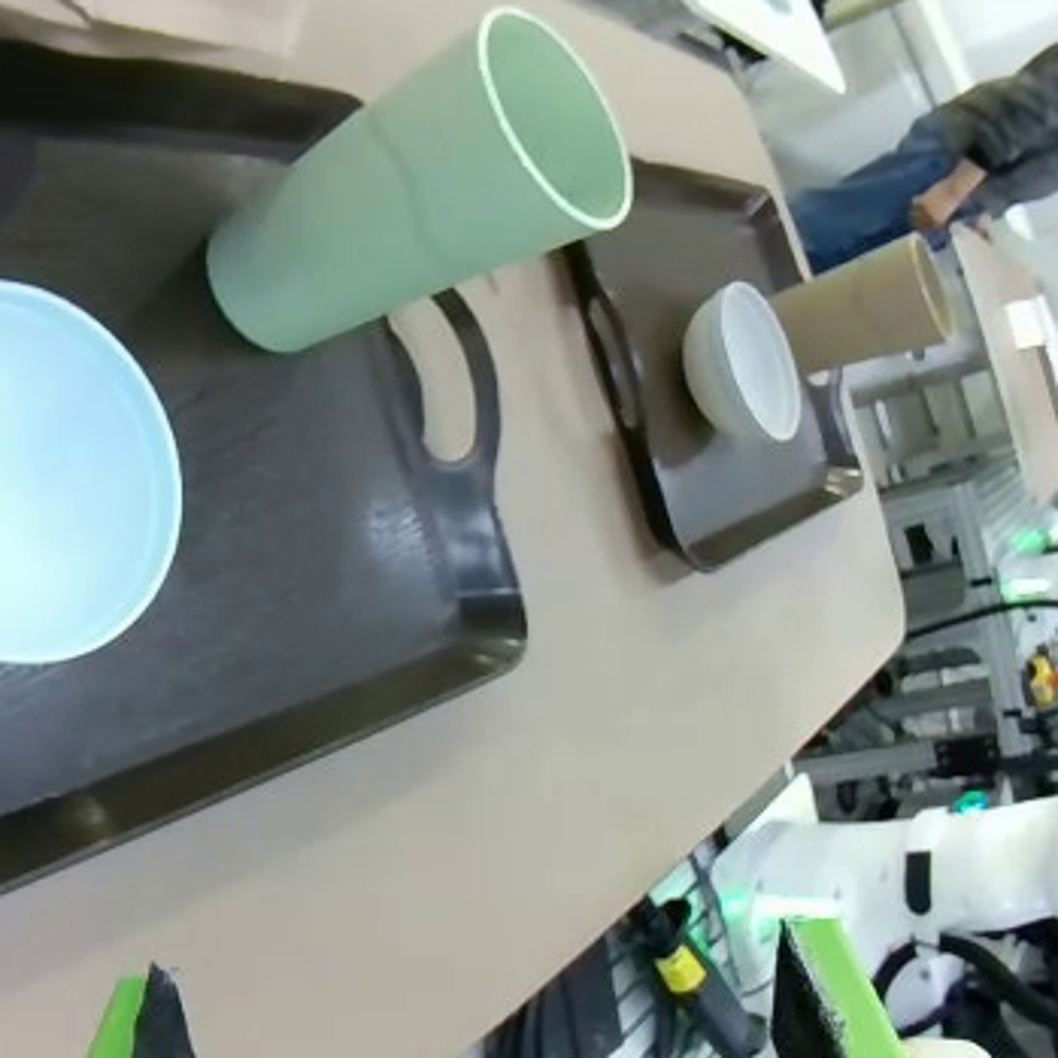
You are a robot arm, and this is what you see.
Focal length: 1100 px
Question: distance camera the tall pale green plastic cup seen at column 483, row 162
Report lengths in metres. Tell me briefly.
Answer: It's about 0.336m away.

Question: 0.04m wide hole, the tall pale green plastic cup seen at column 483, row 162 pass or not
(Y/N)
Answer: N.

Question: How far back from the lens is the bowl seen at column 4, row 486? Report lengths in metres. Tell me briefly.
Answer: I'd say 0.316m.

